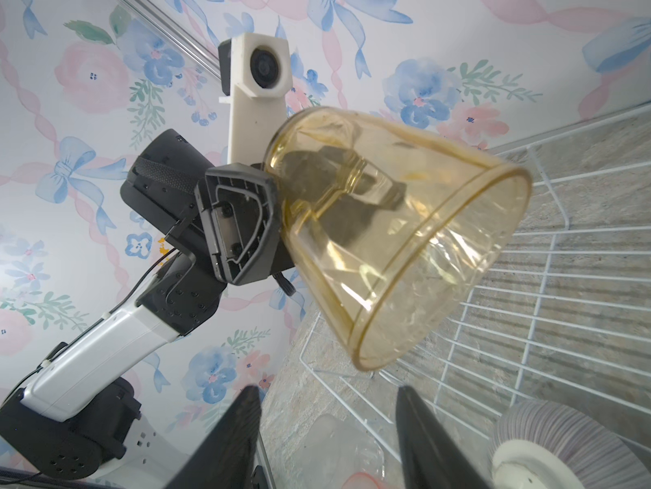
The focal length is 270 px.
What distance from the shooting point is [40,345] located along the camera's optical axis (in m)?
0.610

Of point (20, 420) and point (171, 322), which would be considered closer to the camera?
point (171, 322)

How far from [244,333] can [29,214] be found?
544 millimetres

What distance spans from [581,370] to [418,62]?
455 millimetres

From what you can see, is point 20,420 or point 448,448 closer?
point 448,448

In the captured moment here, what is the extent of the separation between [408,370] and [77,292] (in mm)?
731

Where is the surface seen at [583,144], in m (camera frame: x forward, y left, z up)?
(0.365, -0.348, 0.126)

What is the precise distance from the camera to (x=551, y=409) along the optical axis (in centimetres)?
21.9

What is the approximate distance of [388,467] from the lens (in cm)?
37.1

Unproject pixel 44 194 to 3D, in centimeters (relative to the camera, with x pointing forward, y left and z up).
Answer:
(60.0, 61.3, 10.3)

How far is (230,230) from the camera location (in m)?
0.151

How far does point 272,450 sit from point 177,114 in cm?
79.8

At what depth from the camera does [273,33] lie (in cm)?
56.8

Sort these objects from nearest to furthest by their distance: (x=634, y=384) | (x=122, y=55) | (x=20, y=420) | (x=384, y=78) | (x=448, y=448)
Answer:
(x=448, y=448) → (x=634, y=384) → (x=20, y=420) → (x=384, y=78) → (x=122, y=55)

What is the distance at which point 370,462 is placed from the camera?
0.397 m

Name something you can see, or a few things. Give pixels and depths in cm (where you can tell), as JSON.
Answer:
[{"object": "dish rack", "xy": [617, 229], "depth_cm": 28.9}, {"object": "yellow tumbler", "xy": [405, 254]}]

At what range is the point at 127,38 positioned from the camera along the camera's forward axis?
674 millimetres

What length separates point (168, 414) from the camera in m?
0.724
